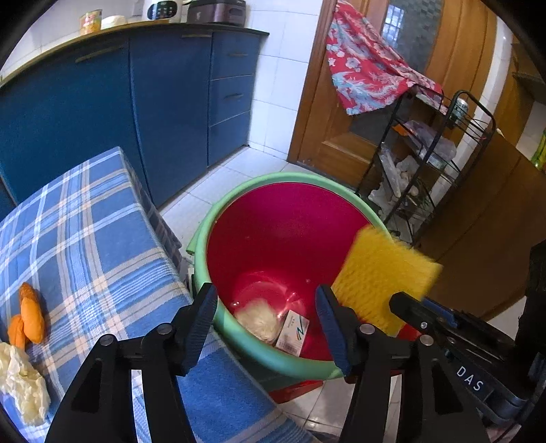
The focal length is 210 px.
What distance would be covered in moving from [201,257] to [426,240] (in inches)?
43.70

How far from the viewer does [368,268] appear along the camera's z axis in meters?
0.161

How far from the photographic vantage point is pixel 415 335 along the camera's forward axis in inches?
7.94

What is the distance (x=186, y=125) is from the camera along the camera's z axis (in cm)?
74.5

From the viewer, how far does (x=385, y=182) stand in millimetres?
785

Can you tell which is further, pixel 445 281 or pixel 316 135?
pixel 316 135

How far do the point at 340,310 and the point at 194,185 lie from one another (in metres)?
1.050

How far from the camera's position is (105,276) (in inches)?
5.21

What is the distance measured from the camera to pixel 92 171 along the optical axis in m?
0.213

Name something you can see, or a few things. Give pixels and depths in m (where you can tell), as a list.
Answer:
- red bucket [290,222]: 0.324 m
- foam net [386,273]
- blue plaid cloth [85,239]
- crumpled paper ball [258,322]
- small white carton [293,332]: 0.342 m

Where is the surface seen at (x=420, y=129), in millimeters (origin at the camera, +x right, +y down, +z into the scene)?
(636, -430, 625)

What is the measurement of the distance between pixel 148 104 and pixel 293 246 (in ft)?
2.145

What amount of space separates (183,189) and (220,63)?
63.9 cm

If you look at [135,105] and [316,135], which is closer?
[135,105]

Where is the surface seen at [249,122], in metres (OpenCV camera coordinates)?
(-0.115, -0.695, 1.193)

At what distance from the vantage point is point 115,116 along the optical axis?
1.424 ft

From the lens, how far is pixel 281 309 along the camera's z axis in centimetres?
41.2

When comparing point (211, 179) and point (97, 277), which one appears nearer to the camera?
point (97, 277)
